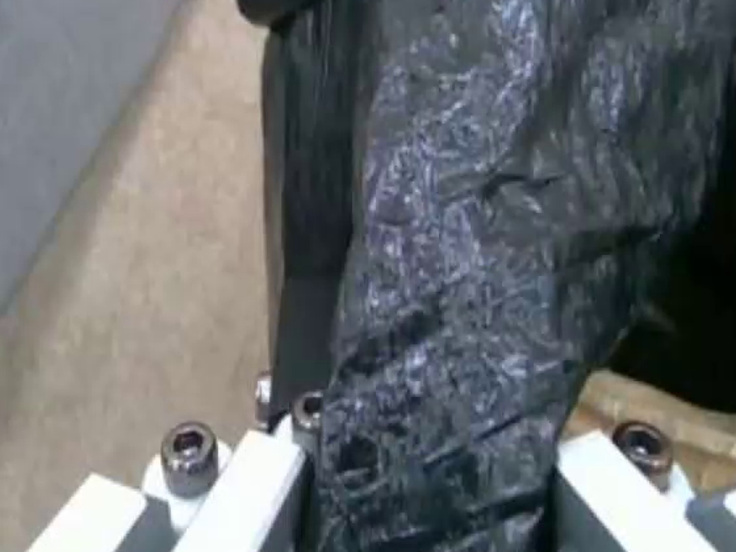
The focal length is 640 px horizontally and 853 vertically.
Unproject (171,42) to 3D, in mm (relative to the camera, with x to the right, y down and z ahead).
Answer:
(-182, -162, 576)

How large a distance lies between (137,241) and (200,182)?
0.06m

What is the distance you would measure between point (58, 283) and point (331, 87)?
42.8 cm

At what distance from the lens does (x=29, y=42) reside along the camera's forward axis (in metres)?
0.41

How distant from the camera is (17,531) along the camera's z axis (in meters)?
0.42

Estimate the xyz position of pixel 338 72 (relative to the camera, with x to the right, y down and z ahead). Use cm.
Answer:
(-0.6, -3.2, 13.4)

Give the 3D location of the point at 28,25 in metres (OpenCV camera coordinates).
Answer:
(-0.224, -0.124, 0.402)

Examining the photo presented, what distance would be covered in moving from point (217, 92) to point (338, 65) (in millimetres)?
456

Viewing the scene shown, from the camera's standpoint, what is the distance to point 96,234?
50.6 cm

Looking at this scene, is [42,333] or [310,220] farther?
[42,333]

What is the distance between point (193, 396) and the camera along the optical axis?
462 millimetres

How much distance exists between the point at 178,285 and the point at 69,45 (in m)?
0.15

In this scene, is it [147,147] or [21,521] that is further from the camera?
[147,147]

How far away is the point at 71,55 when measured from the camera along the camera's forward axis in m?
0.45

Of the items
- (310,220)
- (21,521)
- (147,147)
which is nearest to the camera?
(310,220)

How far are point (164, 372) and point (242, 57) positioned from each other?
0.23 meters

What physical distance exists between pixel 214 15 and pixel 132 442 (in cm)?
31.1

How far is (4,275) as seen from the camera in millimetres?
460

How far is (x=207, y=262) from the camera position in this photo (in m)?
0.50

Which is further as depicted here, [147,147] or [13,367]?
[147,147]

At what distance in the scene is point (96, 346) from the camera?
0.47m

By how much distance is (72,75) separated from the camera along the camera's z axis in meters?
0.46

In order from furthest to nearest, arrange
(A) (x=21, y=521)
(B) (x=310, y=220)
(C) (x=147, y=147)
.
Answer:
1. (C) (x=147, y=147)
2. (A) (x=21, y=521)
3. (B) (x=310, y=220)
